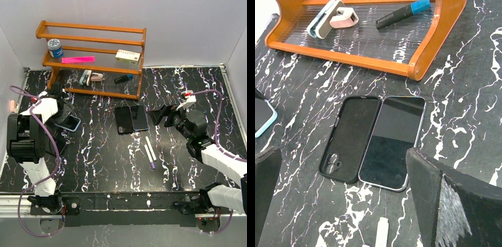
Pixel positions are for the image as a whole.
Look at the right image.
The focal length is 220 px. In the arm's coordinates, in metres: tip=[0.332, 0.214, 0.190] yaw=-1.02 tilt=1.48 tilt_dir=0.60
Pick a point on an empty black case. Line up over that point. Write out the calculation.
Empty black case: at (349, 139)
Spot straight below the gripper: (413, 208)
Offset right in the image ~ -0.086 m
Offset up in the image ~ 0.120 m
Image right, in the arm's axes = (cos(yaw), sin(yaw)) = (cos(-1.02), sin(-1.02)) = (0.523, -0.852)
Image up, in the arm's axes = (-sin(yaw), cos(yaw)) = (0.852, 0.523)
Move = offset right * image right + offset up * image up = -0.086 * (0.523, -0.852) + 0.120 * (0.852, 0.523) = (0.057, 0.136) m
New position = tip + move = (0.332, 0.214) + (0.057, 0.136) = (0.389, 0.350) m
Length of the move = sqrt(0.057**2 + 0.136**2) = 0.147 m
Lined up already (within 0.02 m)? 0.147 >= 0.02, so no
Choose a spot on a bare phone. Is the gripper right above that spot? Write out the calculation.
Bare phone: at (393, 141)
Spot straight below the gripper: (413, 208)
Offset right in the image ~ -0.012 m
Offset up in the image ~ 0.095 m
Image right, in the arm's axes = (cos(yaw), sin(yaw)) = (cos(-1.02), sin(-1.02)) = (0.523, -0.852)
Image up, in the arm's axes = (-sin(yaw), cos(yaw)) = (0.852, 0.523)
Move = offset right * image right + offset up * image up = -0.012 * (0.523, -0.852) + 0.095 * (0.852, 0.523) = (0.075, 0.060) m
New position = tip + move = (0.332, 0.214) + (0.075, 0.060) = (0.407, 0.274) m
Length of the move = sqrt(0.075**2 + 0.060**2) = 0.096 m
Lined up (within 0.02 m)? 0.096 >= 0.02, so no
